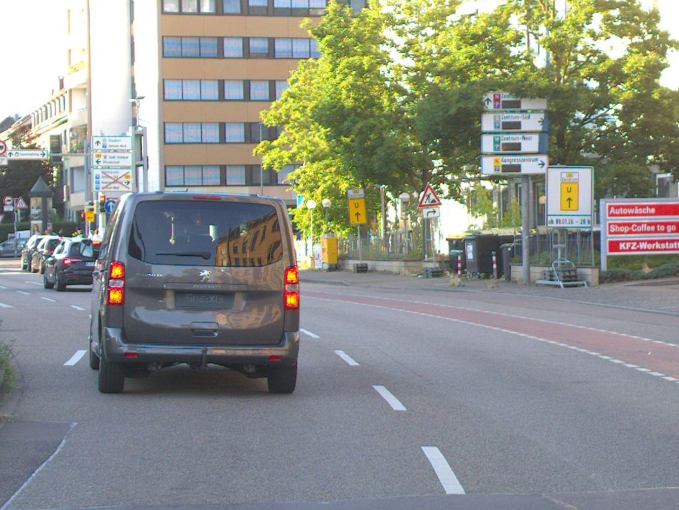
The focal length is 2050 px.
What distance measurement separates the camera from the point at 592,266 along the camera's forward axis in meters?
52.4

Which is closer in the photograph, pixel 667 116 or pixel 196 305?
pixel 196 305

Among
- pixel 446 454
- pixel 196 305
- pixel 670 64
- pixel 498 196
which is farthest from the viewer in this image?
pixel 498 196

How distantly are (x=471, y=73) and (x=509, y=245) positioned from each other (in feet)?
49.1

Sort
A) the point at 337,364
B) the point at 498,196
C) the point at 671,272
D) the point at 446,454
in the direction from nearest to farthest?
the point at 446,454, the point at 337,364, the point at 671,272, the point at 498,196

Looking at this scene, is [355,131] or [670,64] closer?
[670,64]

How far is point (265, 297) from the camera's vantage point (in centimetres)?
1834

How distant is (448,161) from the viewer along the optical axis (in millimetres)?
64463

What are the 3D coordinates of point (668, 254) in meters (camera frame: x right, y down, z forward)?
(9.00, -0.02, 55.83)

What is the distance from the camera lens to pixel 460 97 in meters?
55.7

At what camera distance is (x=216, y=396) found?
1813 cm

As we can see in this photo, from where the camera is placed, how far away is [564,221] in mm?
58426

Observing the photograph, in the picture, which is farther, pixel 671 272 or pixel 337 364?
pixel 671 272

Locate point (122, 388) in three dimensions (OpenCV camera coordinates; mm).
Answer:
(-1987, 1214, 18723)

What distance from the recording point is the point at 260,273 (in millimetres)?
18242

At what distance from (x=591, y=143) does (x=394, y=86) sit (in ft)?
43.2

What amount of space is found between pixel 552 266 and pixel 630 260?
417 cm

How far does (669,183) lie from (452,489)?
4383 cm

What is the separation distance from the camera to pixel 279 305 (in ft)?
60.2

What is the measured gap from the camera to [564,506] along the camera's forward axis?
443 inches

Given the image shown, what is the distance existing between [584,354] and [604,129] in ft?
107

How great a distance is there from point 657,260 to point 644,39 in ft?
49.0

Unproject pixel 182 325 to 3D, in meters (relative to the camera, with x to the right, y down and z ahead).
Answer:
(-1.40, 0.62, 18.24)
